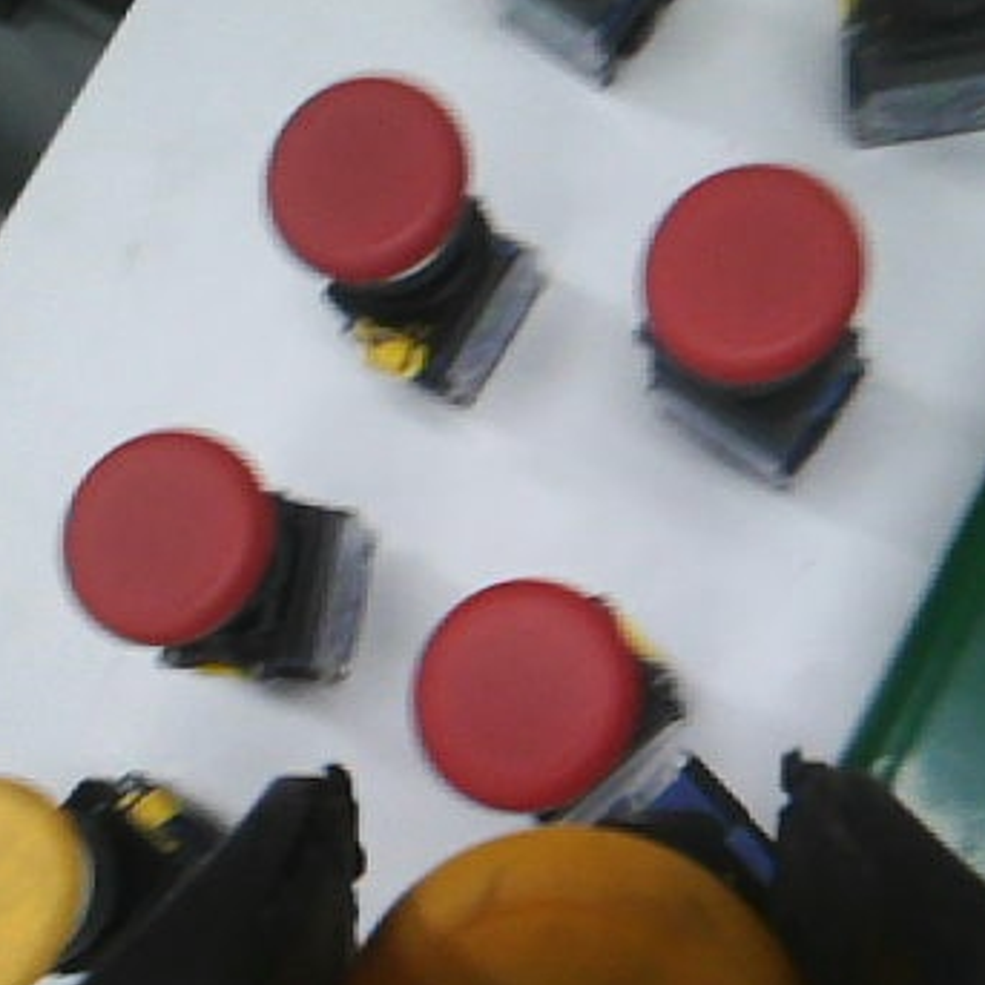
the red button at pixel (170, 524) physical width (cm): 4
